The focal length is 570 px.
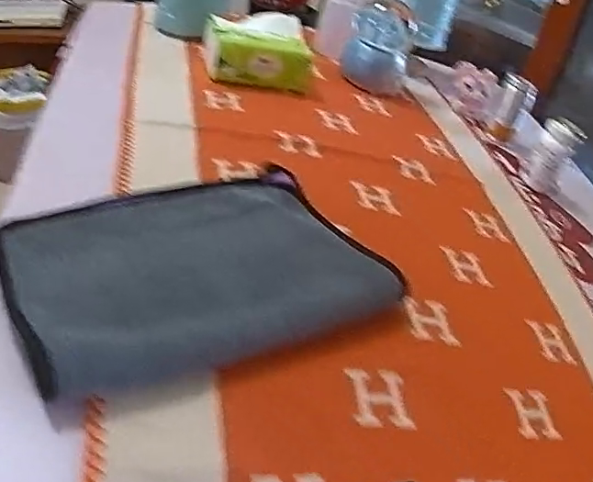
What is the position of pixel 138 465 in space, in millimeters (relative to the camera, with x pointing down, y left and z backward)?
(128, 87, -295)

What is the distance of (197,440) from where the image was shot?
32.1 cm

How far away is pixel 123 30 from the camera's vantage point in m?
0.84

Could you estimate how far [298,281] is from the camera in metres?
0.43

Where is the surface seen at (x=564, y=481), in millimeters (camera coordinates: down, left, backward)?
(173, -226, -387)

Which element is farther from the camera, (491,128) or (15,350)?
(491,128)

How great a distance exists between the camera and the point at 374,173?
0.66m

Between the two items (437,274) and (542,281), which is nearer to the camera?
(437,274)

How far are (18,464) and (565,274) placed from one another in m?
0.61

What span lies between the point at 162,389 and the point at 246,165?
0.30m

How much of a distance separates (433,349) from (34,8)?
2.01 m

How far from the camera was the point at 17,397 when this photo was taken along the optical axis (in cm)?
30.3

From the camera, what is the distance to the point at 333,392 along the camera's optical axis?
1.258 ft

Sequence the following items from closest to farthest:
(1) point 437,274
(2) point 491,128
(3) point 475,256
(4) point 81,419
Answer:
(4) point 81,419
(1) point 437,274
(3) point 475,256
(2) point 491,128

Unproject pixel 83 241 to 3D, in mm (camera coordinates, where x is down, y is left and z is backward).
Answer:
(-1, 164, -417)

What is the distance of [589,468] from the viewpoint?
16.01 inches

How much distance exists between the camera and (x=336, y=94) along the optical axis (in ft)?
2.71

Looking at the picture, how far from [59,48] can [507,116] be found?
157.1cm

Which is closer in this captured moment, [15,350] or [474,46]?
[15,350]

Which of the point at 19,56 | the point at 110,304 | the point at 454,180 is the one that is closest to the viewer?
the point at 110,304

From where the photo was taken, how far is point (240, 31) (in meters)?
0.74

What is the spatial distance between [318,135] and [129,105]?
228 millimetres

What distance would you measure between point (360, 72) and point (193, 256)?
0.55 m
